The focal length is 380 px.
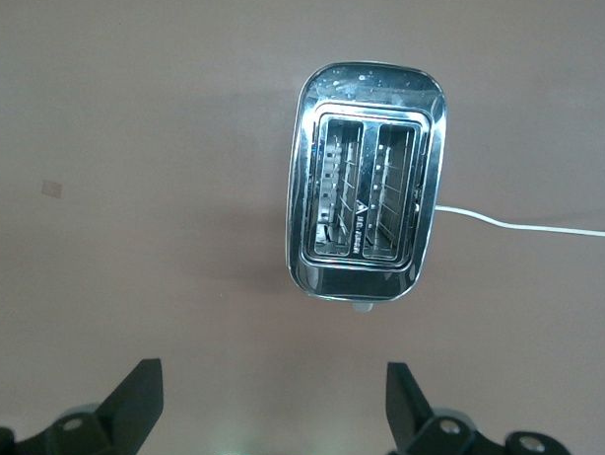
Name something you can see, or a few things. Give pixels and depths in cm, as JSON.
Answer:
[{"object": "toaster", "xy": [366, 219], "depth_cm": 40.0}]

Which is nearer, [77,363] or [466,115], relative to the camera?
[466,115]

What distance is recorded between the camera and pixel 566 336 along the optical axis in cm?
62.7

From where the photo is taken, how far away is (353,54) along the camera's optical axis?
0.539 m

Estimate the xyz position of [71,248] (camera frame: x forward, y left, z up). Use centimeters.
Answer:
(59.5, 36.3, -3.3)

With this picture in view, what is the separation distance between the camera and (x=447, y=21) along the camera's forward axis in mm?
529

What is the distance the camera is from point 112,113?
21.81 inches

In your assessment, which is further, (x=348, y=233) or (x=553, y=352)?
(x=553, y=352)

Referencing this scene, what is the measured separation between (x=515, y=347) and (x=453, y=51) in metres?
0.481

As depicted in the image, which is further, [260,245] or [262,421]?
[262,421]

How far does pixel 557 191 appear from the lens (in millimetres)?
578

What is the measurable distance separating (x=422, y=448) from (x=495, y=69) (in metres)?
0.582

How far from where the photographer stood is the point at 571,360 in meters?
0.636

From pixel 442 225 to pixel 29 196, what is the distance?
2.088 ft

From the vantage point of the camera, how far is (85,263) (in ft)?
1.967

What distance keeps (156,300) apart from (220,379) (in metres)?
0.172

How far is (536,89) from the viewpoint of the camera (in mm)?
547

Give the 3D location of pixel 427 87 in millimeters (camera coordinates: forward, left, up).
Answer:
(373, -122, 137)
